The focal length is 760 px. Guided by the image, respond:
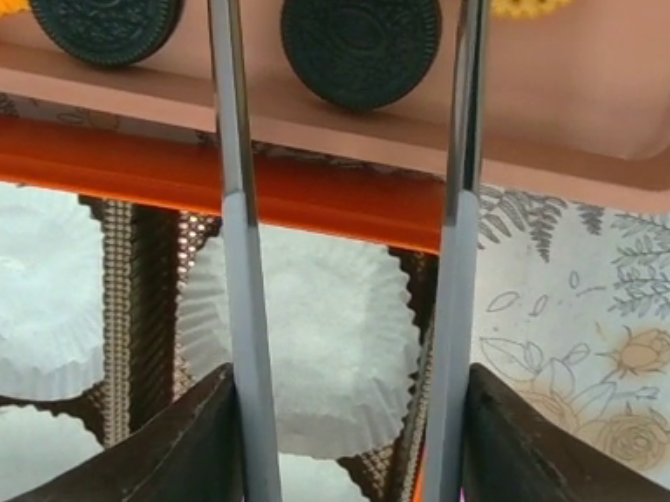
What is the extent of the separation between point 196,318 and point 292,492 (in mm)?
84

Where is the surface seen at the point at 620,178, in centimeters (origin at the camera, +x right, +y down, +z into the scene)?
(8.3, -2.1, 21.9)

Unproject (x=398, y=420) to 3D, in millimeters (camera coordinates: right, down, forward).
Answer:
(23, 61, 268)

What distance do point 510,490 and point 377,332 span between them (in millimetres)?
179

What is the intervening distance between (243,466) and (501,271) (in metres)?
0.159

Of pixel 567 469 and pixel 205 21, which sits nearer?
pixel 567 469

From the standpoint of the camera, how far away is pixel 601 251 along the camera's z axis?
260mm

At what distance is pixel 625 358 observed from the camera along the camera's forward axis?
0.272 meters

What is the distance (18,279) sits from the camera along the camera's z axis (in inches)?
11.41

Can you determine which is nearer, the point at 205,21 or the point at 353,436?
the point at 205,21

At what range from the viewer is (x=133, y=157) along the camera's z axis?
0.240 meters

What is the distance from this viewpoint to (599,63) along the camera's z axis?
223 mm

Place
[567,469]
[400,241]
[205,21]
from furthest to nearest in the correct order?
1. [205,21]
2. [400,241]
3. [567,469]

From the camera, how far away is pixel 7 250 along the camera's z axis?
0.286 metres

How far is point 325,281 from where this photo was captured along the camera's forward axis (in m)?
0.271

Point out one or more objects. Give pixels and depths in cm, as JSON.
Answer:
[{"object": "black cookie", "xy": [362, 25], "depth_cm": 21.6}]

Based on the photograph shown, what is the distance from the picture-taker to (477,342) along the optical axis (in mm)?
279

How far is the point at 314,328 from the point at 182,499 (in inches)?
7.34
